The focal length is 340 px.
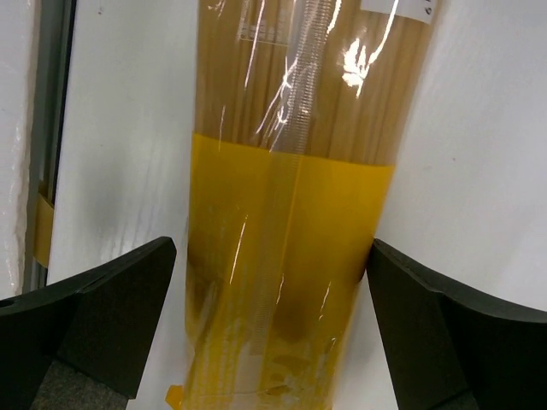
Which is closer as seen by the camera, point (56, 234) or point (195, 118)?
point (195, 118)

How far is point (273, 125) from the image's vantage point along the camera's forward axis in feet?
0.400

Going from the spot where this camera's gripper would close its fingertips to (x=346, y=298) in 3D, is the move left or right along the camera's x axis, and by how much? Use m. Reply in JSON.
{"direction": "right", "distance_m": 0.034}

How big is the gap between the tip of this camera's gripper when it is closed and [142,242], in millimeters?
64

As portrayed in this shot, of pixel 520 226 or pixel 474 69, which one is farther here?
pixel 520 226

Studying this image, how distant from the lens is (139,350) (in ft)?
0.380

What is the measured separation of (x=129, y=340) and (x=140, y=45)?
0.365 ft

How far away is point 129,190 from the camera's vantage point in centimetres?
15.6

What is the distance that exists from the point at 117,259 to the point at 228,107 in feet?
0.217

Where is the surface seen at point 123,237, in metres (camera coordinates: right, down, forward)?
(-0.078, 0.017, 0.164)

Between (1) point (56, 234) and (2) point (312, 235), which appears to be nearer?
(2) point (312, 235)

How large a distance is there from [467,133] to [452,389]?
0.103m

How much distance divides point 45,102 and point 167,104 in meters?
0.053

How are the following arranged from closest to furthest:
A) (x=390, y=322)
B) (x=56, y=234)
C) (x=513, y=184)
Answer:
(x=390, y=322) < (x=513, y=184) < (x=56, y=234)

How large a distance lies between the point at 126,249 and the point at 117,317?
0.072m

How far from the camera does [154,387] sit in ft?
0.649

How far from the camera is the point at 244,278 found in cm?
13.4

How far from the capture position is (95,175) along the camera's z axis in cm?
15.4

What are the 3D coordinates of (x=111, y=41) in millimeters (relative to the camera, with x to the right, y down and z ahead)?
(-68, -65, 134)

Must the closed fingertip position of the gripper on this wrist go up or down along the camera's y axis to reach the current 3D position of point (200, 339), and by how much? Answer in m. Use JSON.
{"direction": "down", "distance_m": 0.041}

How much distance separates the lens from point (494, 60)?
0.129 metres

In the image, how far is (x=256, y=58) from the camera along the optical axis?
11.8cm

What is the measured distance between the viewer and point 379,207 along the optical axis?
14.3 centimetres

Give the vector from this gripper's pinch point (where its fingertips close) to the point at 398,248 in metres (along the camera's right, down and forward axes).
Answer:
(0.062, 0.003, 0.009)

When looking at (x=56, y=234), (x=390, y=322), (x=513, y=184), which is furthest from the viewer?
(x=56, y=234)

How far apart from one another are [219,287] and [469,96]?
0.127 meters

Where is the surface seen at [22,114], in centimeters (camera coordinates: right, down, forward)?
(-10.9, -3.7, 13.9)
